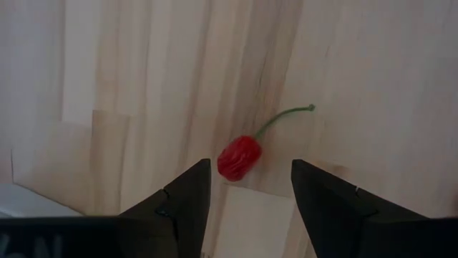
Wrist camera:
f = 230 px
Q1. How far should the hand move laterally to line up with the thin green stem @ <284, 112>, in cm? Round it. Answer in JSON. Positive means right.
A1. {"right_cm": 2}

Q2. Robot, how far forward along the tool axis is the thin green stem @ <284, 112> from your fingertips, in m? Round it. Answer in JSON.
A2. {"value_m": 0.03}

